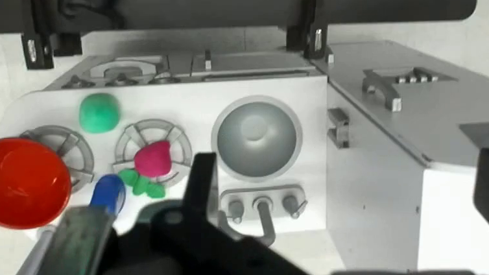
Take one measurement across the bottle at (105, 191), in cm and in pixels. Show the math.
Actual size: about 5.4 cm
Endpoints: (95, 186), (124, 200)
Size in pixels = sqrt((124 - 95)^2 + (200 - 186)^2) = 32 px
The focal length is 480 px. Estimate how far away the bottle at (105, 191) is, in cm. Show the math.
Distance from the camera = focal length * actual size / size in pixels = 480 * 5.4 / 32 = 81.0 cm
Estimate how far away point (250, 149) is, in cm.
85.6
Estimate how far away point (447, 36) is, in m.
1.171
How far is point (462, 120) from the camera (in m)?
0.529
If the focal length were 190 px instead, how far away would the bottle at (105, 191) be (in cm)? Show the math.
Distance from the camera = focal length * actual size / size in pixels = 190 * 5.4 / 32 = 32.1 cm
